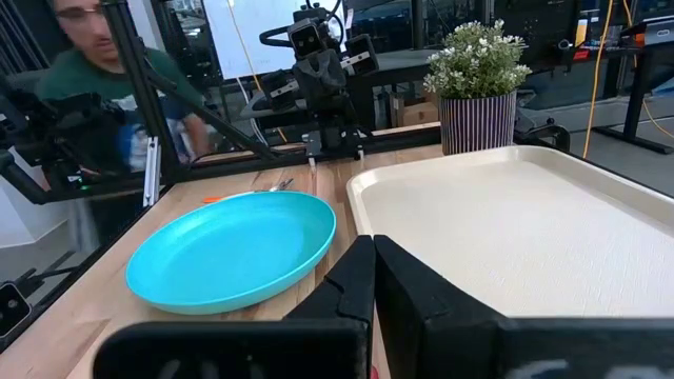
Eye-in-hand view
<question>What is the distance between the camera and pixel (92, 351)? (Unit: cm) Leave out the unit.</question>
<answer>31.9</answer>
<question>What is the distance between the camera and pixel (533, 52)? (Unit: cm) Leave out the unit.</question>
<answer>216.4</answer>
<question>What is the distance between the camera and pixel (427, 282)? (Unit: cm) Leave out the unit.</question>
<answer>7.2</answer>
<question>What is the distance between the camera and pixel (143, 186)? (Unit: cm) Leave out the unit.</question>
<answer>73.0</answer>
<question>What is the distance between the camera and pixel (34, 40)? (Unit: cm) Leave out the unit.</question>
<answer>205.8</answer>
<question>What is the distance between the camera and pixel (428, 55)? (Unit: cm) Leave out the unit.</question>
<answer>124.7</answer>
